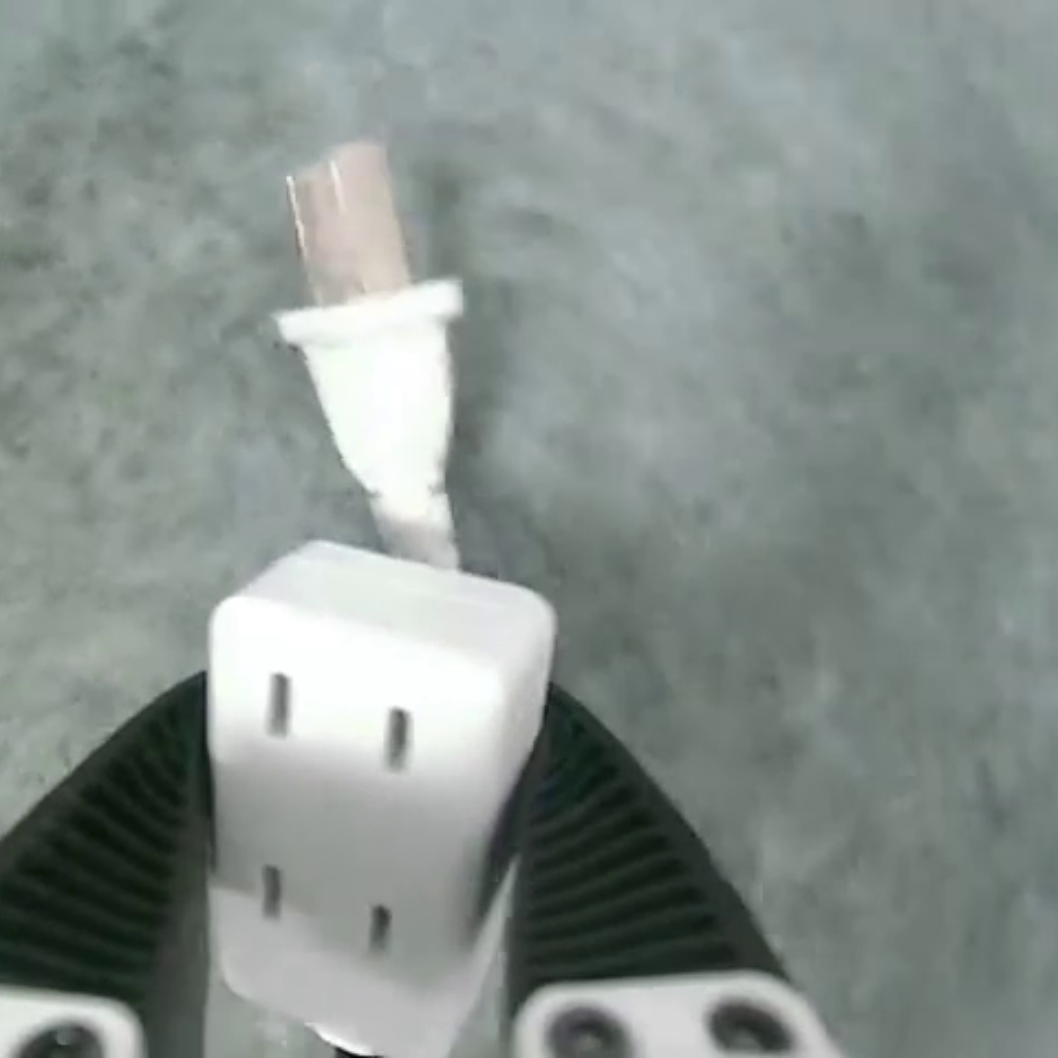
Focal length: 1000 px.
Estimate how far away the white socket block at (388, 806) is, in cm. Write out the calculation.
True span: about 3.0 cm
Edge pixels: (212, 773), (494, 826)
Apparent span = sqrt((494 - 212)^2 + (826 - 773)^2) = 287 px
Depth = focal length * true span / apparent span = 1000 * 3.0 / 287 = 10.5 cm
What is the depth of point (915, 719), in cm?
15.2
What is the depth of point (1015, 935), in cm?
16.0
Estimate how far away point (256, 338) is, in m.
0.133
